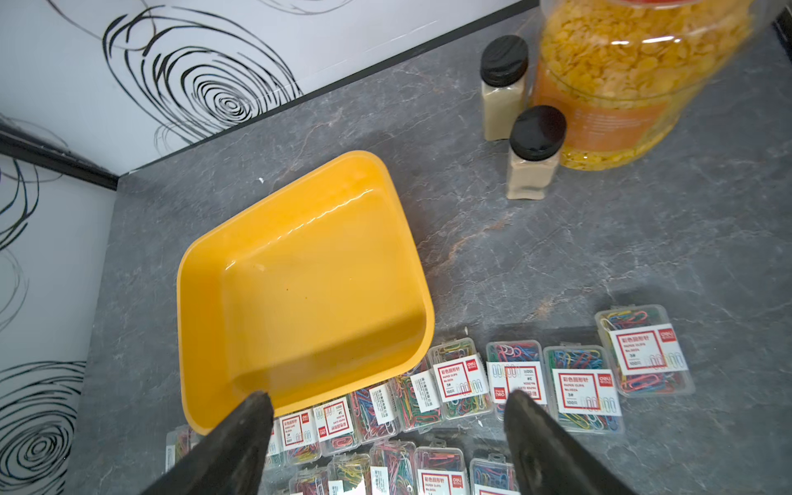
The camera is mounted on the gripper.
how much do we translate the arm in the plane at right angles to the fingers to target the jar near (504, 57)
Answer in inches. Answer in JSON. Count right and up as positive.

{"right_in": 4.2, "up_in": 4.7}

